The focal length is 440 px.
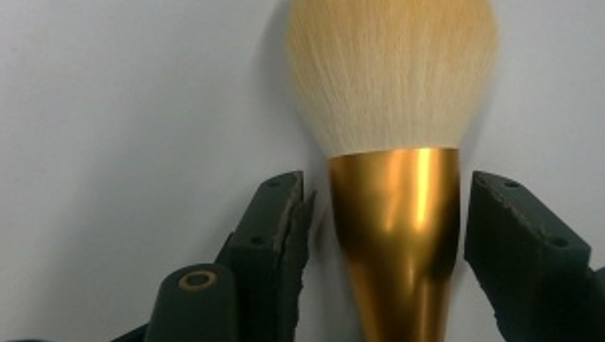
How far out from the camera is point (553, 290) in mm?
63

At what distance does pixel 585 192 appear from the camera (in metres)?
0.114

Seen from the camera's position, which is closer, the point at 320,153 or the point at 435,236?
the point at 435,236

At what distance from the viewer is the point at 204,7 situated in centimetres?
12.3

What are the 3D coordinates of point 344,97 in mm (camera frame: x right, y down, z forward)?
(9, -15, 91)

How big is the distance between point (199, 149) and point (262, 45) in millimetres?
33

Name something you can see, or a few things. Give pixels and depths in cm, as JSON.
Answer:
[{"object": "brush", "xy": [390, 139], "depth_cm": 8.9}]

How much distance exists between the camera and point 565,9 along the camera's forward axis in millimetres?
119

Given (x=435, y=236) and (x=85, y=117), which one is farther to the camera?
(x=85, y=117)

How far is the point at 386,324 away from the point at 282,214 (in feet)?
0.093

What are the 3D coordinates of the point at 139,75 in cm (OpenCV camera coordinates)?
(-4.3, -2.5, 12.2)

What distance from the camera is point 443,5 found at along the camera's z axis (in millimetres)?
85

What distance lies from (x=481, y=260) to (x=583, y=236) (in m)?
0.049

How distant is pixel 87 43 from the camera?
0.123 metres

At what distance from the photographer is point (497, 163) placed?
4.55 inches

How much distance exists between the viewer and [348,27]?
0.287 ft

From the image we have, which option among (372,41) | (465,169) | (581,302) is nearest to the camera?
(581,302)

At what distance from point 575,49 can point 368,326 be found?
9.9 centimetres
